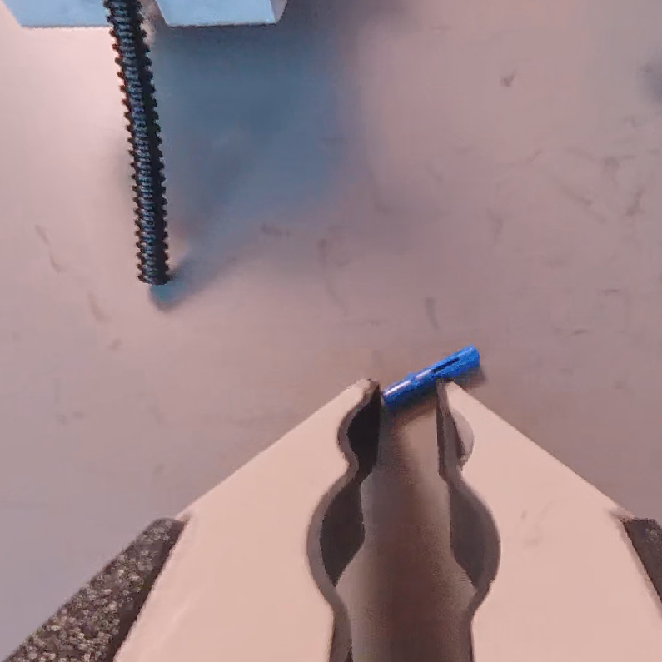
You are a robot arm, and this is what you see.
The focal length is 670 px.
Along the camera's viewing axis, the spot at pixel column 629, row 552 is 8 cm out.
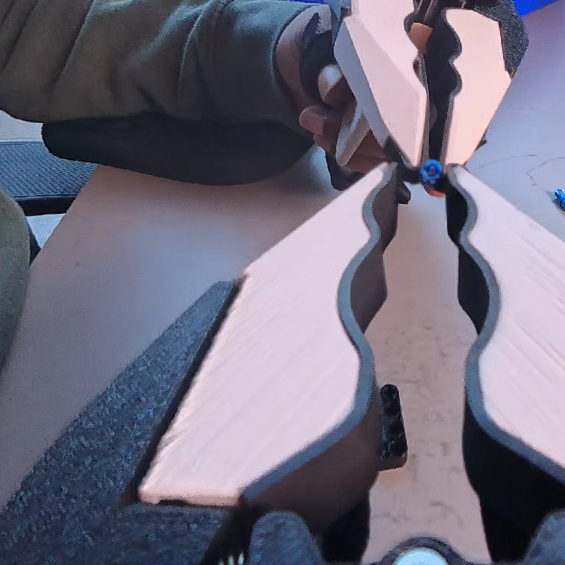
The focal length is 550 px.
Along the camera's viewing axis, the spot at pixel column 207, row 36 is 34 cm out.
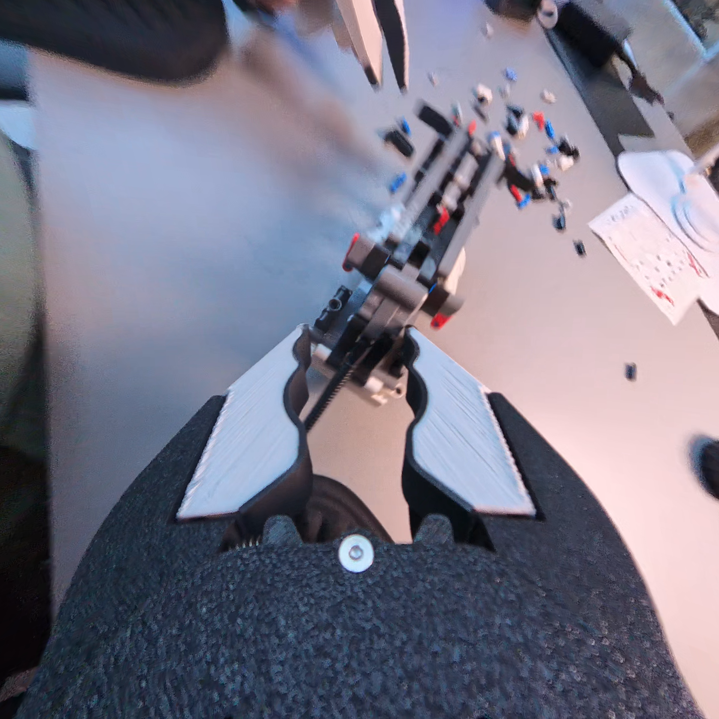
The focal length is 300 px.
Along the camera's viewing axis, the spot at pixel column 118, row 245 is 19 cm out.
